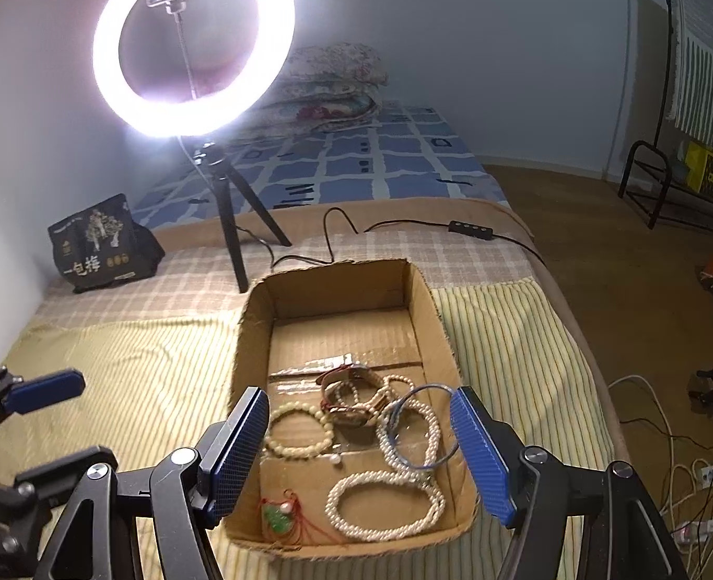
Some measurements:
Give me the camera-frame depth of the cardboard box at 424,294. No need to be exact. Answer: 30 cm.
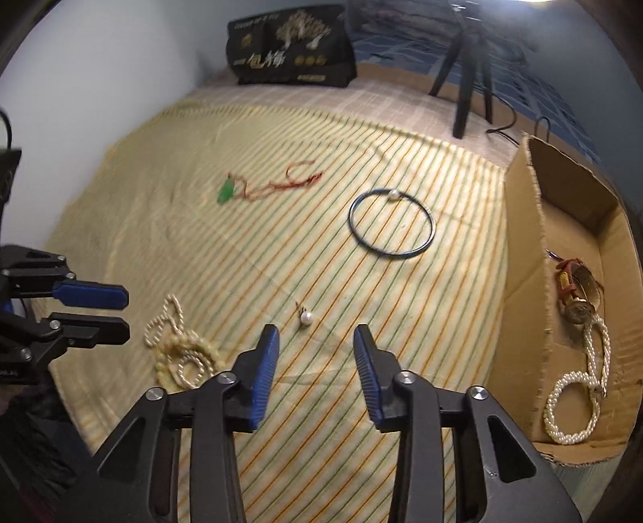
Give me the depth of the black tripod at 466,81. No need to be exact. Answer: 20 cm.
